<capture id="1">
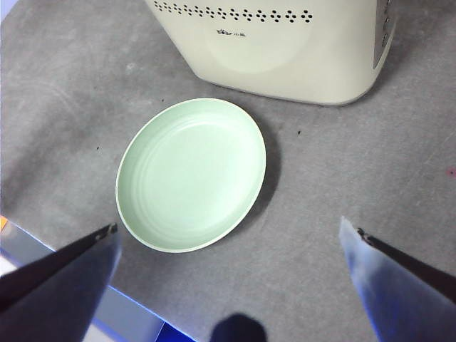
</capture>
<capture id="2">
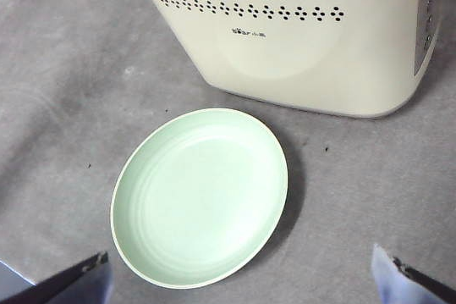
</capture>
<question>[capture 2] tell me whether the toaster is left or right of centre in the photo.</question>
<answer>right</answer>
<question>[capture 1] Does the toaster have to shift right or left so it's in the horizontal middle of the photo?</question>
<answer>left</answer>
